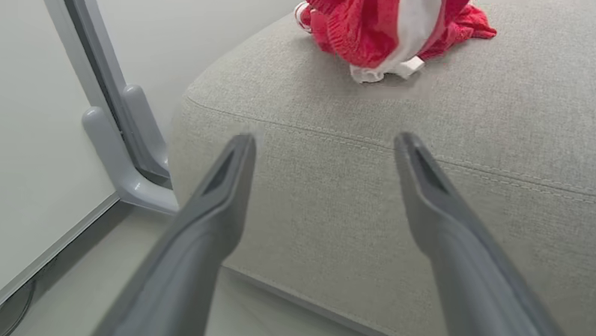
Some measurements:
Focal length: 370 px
**Question:** Is the spot at (213,200) nearer to the point the photo was taken from than the spot at (17,134)?
**Answer:** yes

**Question:** Taking depth into account, what's the distance between the spot at (213,200) and the spot at (338,66) in cm? Round it.
**Answer:** around 31 centimetres

**Question:** Which sits further from the lens, the spot at (338,66) or the spot at (323,33)?
**Answer:** the spot at (338,66)

**Question:** How far does the camera sit from the spot at (118,63) in cm? Round it.
**Answer:** around 63 centimetres

**Question:** Calculate the distance from the spot at (564,193) to the spot at (17,134). Report lengths in cm. Round it.
**Answer:** around 64 centimetres

**Question:** Depth estimate for the spot at (508,132), please. Report lengths in cm. Round it.
**Answer:** around 27 centimetres

**Question:** If you measured straight from the spot at (508,132) to the spot at (323,33) with a ruler, what would you get in cm? Round it.
**Answer:** around 17 centimetres

